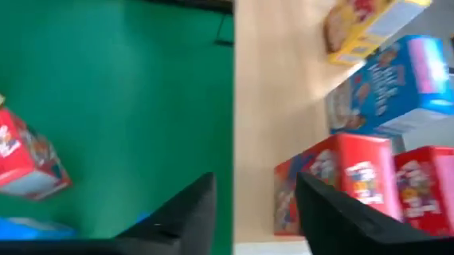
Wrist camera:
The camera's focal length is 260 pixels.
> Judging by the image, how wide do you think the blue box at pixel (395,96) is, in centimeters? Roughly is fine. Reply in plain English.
The real-world width of the blue box at pixel (395,96) is close to 8 centimeters.
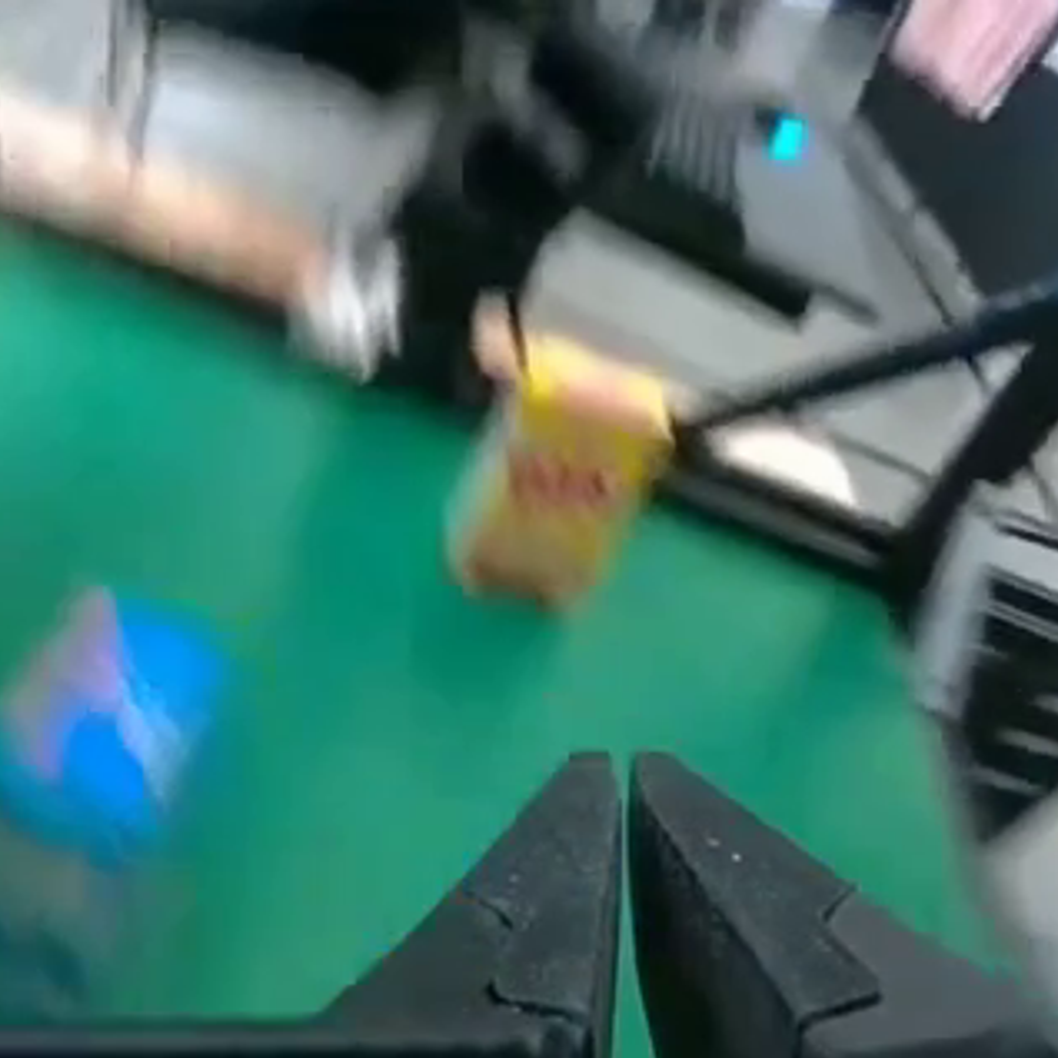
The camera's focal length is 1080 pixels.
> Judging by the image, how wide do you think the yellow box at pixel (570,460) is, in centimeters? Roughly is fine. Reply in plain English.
The real-world width of the yellow box at pixel (570,460) is close to 8 centimeters.
